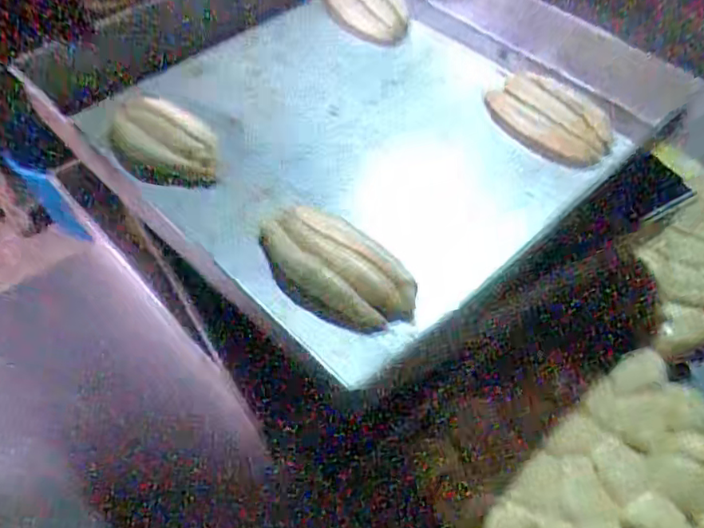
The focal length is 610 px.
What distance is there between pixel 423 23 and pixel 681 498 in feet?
1.70

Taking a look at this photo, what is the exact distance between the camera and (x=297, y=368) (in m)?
0.46

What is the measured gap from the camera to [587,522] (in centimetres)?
47.2

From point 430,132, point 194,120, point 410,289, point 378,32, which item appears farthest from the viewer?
point 378,32

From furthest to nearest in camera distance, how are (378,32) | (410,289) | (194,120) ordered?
(378,32)
(194,120)
(410,289)

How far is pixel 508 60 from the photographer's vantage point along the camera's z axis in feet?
2.15

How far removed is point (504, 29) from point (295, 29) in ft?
1.05

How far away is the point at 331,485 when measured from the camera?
0.47 meters

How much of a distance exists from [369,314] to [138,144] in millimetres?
262

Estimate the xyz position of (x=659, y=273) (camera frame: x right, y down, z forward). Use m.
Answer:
(0.301, 0.010, 0.598)

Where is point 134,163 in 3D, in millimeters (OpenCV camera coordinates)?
(-192, -88, 532)

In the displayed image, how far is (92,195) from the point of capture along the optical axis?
1.760 feet

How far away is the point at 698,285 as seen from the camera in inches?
23.66

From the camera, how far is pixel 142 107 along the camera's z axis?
1.848ft

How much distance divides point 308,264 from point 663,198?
0.32m

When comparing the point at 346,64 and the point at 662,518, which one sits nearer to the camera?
the point at 662,518

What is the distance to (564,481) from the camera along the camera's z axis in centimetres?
48.8

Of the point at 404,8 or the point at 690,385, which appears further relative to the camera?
the point at 404,8

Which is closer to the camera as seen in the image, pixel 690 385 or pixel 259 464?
pixel 259 464

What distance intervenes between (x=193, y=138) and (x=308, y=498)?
317mm

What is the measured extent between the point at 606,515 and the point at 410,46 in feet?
1.62

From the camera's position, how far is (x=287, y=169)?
1.936 feet

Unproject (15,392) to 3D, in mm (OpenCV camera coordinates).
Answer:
(-311, 119, 554)
